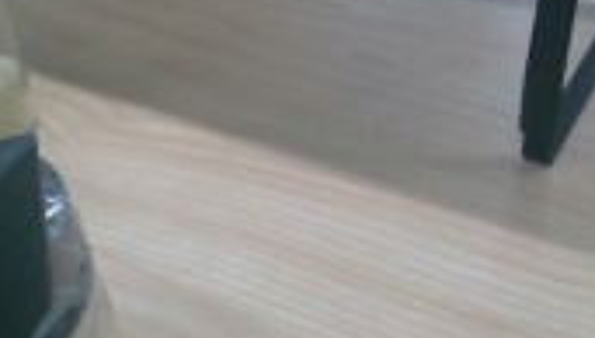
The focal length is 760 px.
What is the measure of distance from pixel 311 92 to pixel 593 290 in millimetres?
176

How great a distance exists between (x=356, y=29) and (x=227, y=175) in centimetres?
15.9

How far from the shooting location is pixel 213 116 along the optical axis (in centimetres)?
37.7

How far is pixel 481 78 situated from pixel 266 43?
0.416 ft

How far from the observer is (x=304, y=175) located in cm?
33.5

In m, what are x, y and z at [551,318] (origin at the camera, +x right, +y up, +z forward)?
(0.088, -0.051, 0.263)

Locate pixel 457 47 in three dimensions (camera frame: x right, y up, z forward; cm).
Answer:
(9.2, 7.0, 43.0)

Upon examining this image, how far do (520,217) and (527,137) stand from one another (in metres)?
0.046

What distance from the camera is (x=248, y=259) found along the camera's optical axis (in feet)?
0.961

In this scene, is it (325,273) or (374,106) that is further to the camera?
(374,106)

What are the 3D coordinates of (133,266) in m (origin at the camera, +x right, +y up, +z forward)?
(-0.061, -0.036, 0.291)

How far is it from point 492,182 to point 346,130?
0.246 feet

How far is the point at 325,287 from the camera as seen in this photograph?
279mm

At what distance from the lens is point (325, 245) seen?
297 mm

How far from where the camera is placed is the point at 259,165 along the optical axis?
34.2 cm

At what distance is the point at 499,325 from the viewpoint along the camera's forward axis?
0.262 metres

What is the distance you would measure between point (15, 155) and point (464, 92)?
32.8 cm

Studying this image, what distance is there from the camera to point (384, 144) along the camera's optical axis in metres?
0.353

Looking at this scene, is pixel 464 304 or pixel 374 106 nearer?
pixel 464 304

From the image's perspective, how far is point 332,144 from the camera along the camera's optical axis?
0.354 metres
